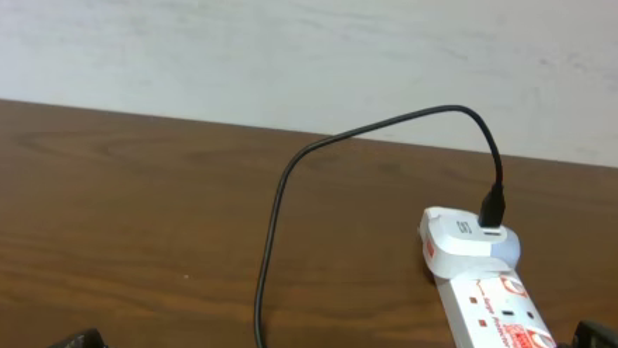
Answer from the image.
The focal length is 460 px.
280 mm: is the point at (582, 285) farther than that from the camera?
Yes
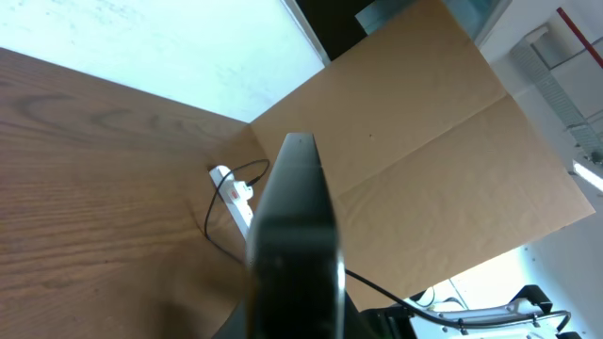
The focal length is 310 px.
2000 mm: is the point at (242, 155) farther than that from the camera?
No
